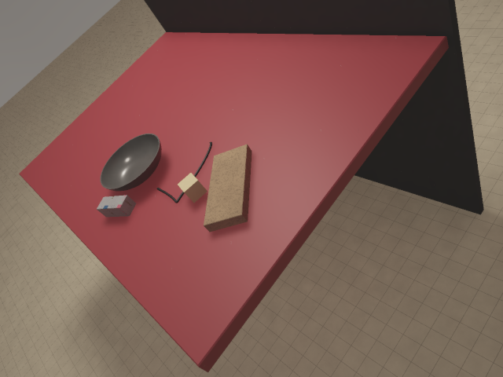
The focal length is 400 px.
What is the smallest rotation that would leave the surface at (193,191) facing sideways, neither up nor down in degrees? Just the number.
1
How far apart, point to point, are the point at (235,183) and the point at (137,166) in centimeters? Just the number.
35.4
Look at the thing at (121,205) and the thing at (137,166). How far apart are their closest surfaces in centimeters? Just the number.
1.3
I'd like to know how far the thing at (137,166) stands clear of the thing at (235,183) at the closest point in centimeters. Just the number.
15.0
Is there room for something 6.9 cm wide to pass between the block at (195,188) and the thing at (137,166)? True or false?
true
